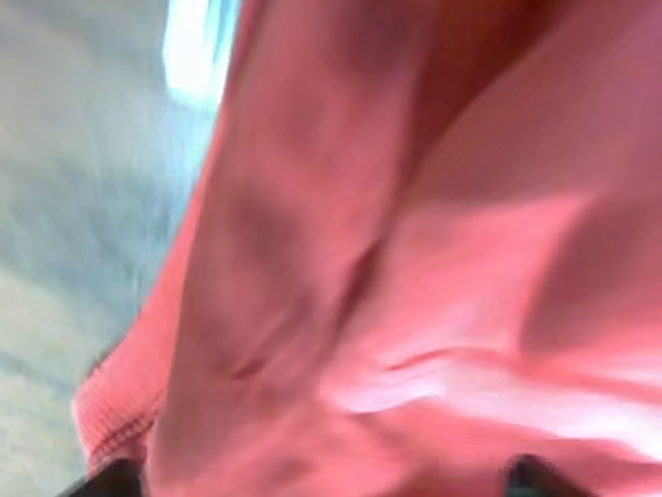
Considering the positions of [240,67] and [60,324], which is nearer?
[240,67]

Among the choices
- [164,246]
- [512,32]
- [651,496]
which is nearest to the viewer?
[512,32]

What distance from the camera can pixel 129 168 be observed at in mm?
108

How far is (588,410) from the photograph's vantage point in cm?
12.3

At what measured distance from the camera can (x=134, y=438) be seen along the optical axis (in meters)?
0.141

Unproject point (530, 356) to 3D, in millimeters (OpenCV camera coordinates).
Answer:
(39, 21, 118)

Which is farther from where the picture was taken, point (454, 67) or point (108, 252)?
point (108, 252)

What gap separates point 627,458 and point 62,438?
135mm

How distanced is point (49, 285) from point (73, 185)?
0.026 m

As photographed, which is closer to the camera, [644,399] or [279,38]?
[279,38]

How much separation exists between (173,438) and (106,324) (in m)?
0.031

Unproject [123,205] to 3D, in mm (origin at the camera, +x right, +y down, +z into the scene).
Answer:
(-38, -8, 112)

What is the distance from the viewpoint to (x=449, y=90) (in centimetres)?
9.5

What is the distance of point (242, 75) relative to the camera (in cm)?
9.6

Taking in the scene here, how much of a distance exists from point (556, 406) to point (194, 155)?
87mm

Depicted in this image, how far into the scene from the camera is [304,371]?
0.124 m

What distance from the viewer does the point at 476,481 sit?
0.140 m

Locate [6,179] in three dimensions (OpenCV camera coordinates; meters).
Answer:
(-0.060, -0.013, 0.112)

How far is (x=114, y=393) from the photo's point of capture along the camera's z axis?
5.39 inches

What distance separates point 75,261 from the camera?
0.120m

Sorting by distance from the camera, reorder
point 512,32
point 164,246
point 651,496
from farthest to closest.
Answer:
1. point 651,496
2. point 164,246
3. point 512,32

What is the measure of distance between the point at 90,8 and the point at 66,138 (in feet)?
0.077
